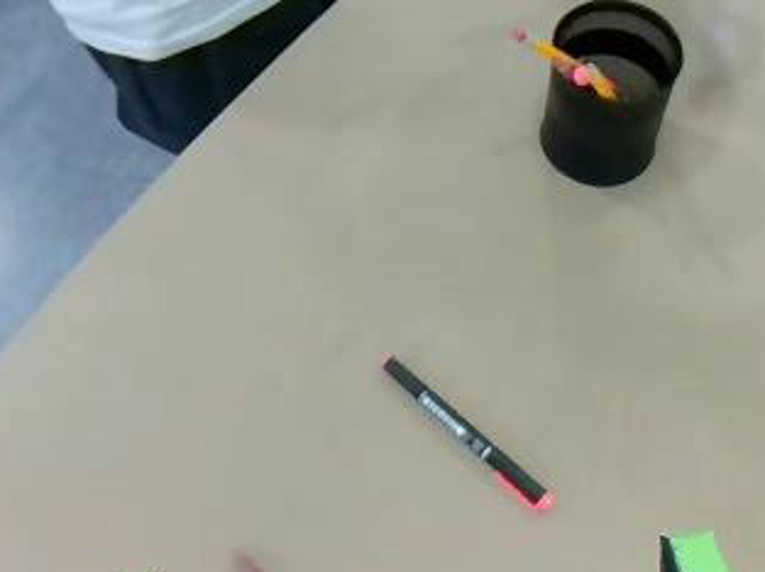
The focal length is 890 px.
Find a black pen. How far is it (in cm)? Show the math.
Location: (507, 470)
Opposite edges: (384, 365), (550, 509)
Apparent size = sqrt((550 - 384)**2 + (509 - 365)**2) = 220 px
Physical size ~ 13.5 cm
Distance from the camera = focal length * physical size / apparent size = 890 * 13.5 / 220 = 54.6 cm
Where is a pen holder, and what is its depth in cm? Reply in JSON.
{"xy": [600, 143], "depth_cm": 55.4}
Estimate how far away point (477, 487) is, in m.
0.525
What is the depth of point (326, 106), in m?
0.634
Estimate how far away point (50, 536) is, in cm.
52.8
